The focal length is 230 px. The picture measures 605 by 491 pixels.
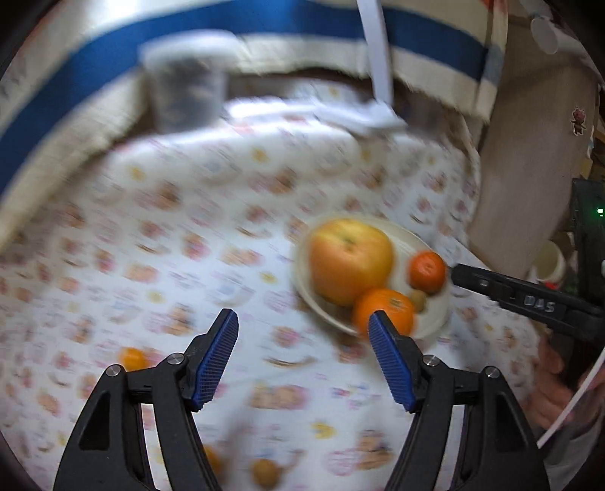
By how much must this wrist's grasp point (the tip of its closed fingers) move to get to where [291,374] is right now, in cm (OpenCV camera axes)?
(-0.8, 7.0, 4.8)

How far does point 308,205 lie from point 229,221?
0.333 feet

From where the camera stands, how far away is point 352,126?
0.235 m

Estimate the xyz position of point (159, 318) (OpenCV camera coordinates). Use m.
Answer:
(-0.146, 0.069, 0.200)

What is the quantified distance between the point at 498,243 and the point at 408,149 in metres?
0.251

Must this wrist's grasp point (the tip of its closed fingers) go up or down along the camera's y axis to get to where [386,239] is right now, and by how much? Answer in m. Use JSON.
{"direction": "up", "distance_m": 0.046}

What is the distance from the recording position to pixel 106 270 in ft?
0.730

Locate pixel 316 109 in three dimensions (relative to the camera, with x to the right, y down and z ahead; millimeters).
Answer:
(20, -185, 260)

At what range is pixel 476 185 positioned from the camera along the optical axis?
32.4cm

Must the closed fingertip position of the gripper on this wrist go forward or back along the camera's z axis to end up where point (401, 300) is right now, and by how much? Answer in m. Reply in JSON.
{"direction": "forward", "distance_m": 0.035}

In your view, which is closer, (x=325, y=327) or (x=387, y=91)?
(x=325, y=327)

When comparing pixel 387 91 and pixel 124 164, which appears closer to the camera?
pixel 124 164

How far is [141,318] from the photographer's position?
196 mm

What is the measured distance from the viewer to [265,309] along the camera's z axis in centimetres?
22.7

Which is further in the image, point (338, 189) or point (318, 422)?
point (338, 189)

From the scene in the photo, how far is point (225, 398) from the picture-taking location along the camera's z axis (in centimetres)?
15.5

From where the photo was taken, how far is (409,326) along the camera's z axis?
0.516 feet

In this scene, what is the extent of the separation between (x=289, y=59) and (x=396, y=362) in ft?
1.027

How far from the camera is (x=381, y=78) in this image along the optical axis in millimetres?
237

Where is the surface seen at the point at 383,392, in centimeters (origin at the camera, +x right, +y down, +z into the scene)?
(7.2, 12.4, 16.8)

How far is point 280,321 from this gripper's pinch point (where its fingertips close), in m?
0.096

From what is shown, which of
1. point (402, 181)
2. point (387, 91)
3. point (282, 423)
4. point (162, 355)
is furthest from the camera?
point (402, 181)

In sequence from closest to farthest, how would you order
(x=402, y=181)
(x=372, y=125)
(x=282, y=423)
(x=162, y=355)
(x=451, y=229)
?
1. (x=282, y=423)
2. (x=162, y=355)
3. (x=372, y=125)
4. (x=402, y=181)
5. (x=451, y=229)

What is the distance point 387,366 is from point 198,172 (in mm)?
232

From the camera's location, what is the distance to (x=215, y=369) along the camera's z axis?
0.080 metres

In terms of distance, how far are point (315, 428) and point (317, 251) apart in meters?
0.151

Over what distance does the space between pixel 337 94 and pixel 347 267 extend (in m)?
0.289
